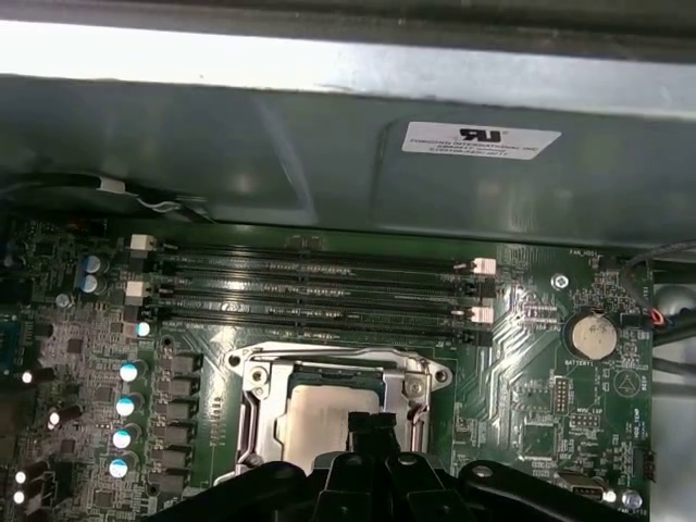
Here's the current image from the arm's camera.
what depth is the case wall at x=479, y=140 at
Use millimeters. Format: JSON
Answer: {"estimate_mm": 91}
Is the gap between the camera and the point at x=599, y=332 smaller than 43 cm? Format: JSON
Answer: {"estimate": true}
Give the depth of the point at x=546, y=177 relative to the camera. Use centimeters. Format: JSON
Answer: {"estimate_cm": 11.2}
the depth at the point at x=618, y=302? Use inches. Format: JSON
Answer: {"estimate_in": 7.8}
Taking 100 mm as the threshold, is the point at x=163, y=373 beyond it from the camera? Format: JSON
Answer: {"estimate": true}
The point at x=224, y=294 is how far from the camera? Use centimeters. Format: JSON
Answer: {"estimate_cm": 19.7}
